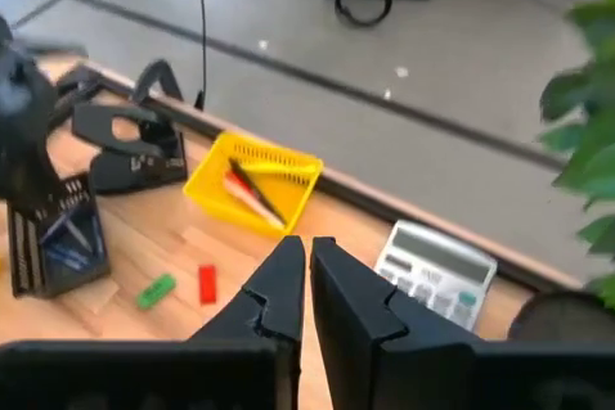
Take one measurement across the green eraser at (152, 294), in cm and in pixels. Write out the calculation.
True span ≈ 5.1 cm
Edge pixels: (139, 306), (172, 277)
Span in the image = √((172 - 139)² + (306 - 277)²) = 44 px
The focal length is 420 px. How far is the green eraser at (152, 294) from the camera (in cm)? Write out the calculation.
Depth = focal length · true span / span in the image = 420 · 5.1 / 44 = 48.7 cm
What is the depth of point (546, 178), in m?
1.50
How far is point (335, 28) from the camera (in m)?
2.17
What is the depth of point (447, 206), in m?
1.47
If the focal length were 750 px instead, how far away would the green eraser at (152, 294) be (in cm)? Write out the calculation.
Depth = focal length · true span / span in the image = 750 · 5.1 / 44 = 86.9 cm
